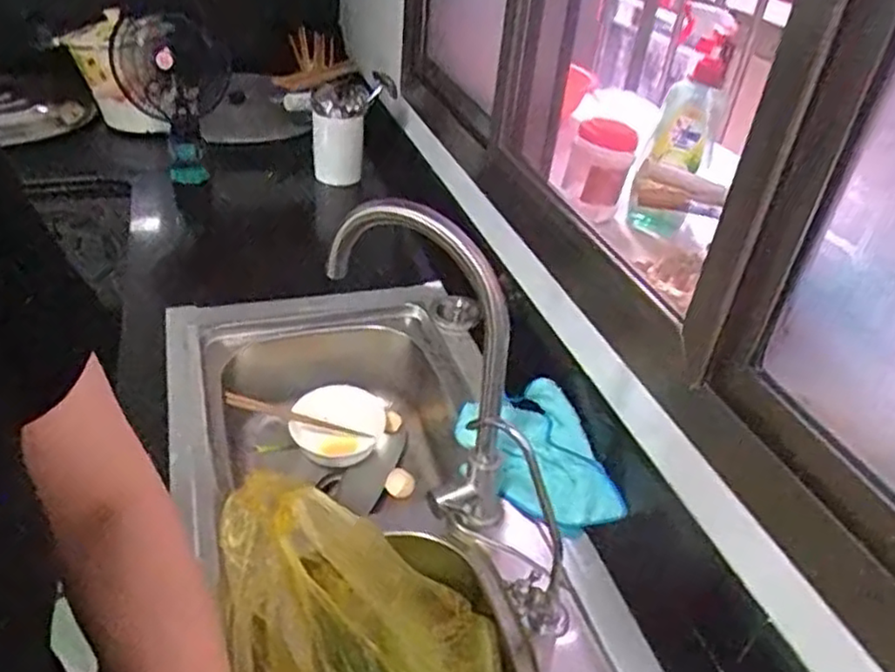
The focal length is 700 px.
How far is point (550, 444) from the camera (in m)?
0.78
